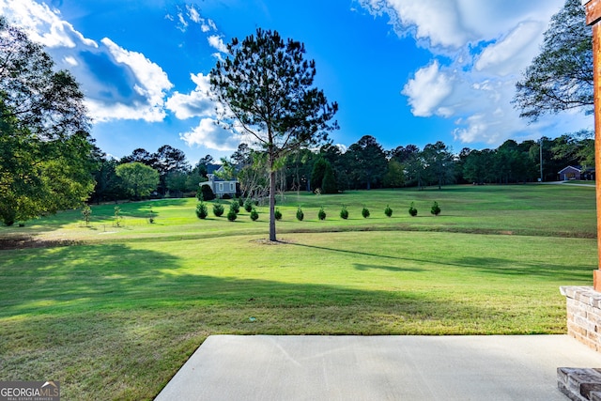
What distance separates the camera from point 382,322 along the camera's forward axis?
3830 millimetres

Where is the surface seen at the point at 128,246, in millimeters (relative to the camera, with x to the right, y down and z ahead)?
(-8080, 2158, 14305)

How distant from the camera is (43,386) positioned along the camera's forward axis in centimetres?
259

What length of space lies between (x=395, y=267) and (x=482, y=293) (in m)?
4.34

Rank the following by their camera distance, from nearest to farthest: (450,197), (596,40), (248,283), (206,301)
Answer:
1. (596,40)
2. (206,301)
3. (248,283)
4. (450,197)

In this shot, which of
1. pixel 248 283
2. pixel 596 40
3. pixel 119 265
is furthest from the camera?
pixel 119 265

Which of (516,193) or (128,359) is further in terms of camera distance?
(516,193)

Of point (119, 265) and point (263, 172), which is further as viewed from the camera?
point (263, 172)

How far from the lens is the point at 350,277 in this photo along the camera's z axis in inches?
309

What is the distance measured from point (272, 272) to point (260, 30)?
10.4 meters

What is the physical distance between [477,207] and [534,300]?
2994 cm

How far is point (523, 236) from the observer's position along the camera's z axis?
14188 mm

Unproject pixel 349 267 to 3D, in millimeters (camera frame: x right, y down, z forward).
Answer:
(1561, 2110, 9656)

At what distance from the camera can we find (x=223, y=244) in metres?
13.8

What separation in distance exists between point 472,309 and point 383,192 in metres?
47.3

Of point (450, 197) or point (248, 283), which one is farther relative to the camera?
point (450, 197)

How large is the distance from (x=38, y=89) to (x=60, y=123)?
1.72 meters

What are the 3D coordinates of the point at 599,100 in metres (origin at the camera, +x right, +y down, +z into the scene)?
(2.82, -0.95, 2.88)

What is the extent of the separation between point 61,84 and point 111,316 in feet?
54.1

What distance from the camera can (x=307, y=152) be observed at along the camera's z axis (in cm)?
1566

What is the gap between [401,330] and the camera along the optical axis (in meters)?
3.62

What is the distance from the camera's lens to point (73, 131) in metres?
16.0

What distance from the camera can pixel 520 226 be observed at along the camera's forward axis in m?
16.1
